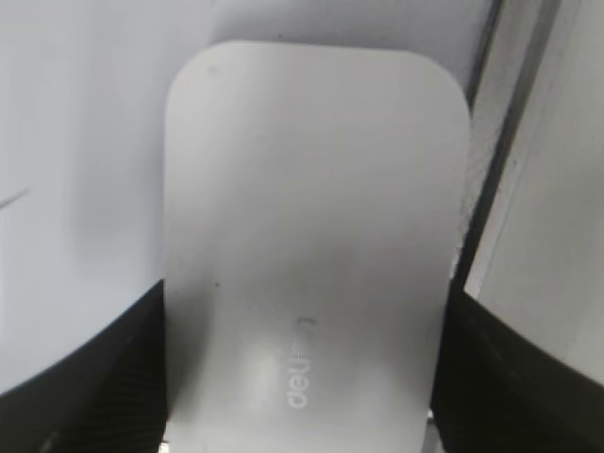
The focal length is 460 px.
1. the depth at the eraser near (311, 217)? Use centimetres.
9.3 cm.
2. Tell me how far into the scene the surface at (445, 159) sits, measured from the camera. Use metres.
Approximately 0.091 m.
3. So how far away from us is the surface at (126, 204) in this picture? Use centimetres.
Somewhere near 12.7 cm.
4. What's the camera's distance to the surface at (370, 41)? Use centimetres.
It's roughly 11.3 cm from the lens.
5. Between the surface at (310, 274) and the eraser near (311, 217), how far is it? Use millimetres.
Straight line: 12 mm.
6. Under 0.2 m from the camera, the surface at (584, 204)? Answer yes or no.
Yes
